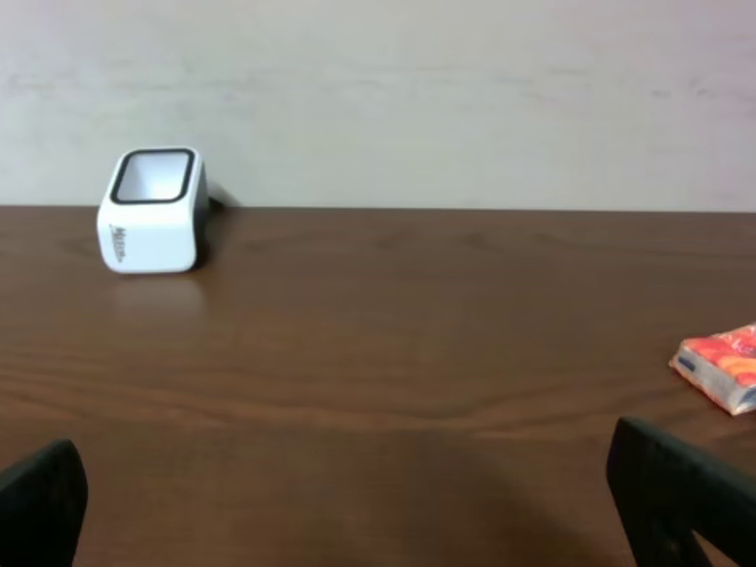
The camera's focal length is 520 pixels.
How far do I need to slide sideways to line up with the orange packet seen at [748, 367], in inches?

Right 10.0 in

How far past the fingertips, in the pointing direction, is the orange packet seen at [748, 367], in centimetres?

19.8 cm

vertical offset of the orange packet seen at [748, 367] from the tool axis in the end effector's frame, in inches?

Down 4.2 in

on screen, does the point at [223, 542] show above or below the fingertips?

Below

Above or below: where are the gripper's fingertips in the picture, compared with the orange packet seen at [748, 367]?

Below

